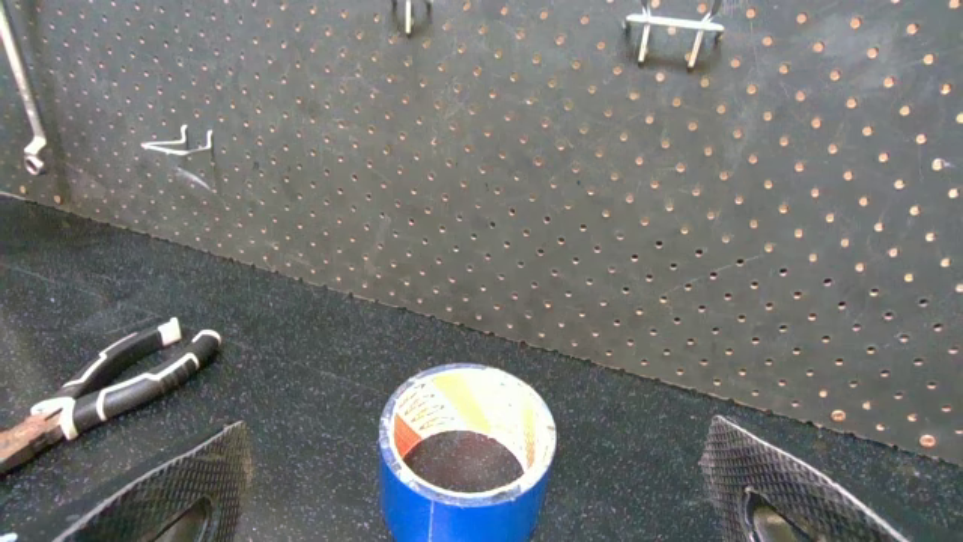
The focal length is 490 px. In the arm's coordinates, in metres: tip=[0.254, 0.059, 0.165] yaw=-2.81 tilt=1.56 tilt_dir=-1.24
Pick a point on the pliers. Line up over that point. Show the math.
Pliers: at (88, 401)
Spot straight below the gripper: below the image
Gap right in the image ≈ -0.214 m
Gap up in the image ≈ 0.135 m
Image right, in the arm's axes = (cos(yaw), sin(yaw)) = (cos(-2.81), sin(-2.81)) = (-0.946, -0.326)
Image up, in the arm's axes = (-sin(yaw), cos(yaw)) = (0.326, -0.946)
Move = gap right × image right + gap up × image up = -0.214 × (-0.946, -0.326) + 0.135 × (0.326, -0.946) = (0.246, -0.058) m
New position = tip + move = (0.254, 0.059) + (0.246, -0.058) = (0.500, 0.001) m
Distance to move = √(0.246² + (-0.058)²) = 0.253 m
Lined up to begin with (within 0.02 m)? 0.253 ≥ 0.02, so no
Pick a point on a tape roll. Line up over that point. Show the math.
Tape roll: at (456, 398)
Spot straight below the gripper: below the image
Gap right in the image ≈ -0.002 m
Gap up in the image ≈ 0.148 m
Image right, in the arm's axes = (cos(yaw), sin(yaw)) = (cos(-2.81), sin(-2.81)) = (-0.946, -0.326)
Image up, in the arm's axes = (-sin(yaw), cos(yaw)) = (0.326, -0.946)
Move = gap right × image right + gap up × image up = -0.002 × (-0.946, -0.326) + 0.148 × (0.326, -0.946) = (0.050, -0.139) m
New position = tip + move = (0.254, 0.059) + (0.050, -0.139) = (0.304, -0.080) m
Distance to move = √(0.050² + (-0.139)²) = 0.148 m
Lined up to begin with (within 0.02 m)? 0.148 ≥ 0.02, so no
